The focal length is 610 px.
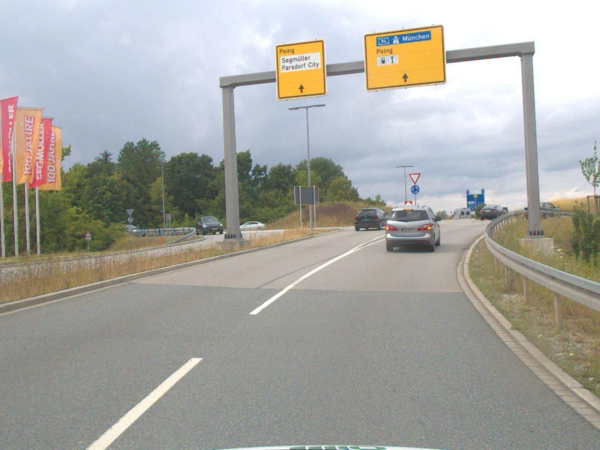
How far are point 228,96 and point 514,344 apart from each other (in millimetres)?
18960

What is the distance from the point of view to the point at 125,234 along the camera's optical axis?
5975 centimetres

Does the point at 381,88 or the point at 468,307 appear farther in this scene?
the point at 381,88

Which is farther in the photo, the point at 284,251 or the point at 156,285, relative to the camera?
the point at 284,251

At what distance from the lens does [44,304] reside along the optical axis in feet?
34.1

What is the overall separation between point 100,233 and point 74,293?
163ft

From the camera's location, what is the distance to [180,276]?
580 inches

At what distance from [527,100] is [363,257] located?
8.22m

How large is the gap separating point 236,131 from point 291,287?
1307 cm

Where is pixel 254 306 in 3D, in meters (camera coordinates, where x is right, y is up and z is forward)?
(-0.78, -1.34, 10.45)

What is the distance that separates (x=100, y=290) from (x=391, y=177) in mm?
30530

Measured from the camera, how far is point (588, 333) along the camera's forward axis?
8.19m

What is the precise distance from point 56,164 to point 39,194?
81.3 inches

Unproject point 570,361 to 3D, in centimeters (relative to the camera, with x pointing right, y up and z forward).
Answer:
(280, -135, 625)

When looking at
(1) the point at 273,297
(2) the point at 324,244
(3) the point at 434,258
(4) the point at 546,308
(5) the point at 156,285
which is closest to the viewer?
(4) the point at 546,308

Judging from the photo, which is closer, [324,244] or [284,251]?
[284,251]

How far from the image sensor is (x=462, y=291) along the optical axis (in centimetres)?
1210

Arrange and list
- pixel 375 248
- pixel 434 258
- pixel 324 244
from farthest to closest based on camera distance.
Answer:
pixel 324 244 > pixel 375 248 > pixel 434 258

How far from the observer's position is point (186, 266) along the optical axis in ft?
55.7

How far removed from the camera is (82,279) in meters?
12.8

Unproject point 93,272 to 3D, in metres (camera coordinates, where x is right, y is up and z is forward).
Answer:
(-4.62, -1.00, 13.60)

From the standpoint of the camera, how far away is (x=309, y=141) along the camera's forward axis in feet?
134

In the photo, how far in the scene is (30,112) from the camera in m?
33.5
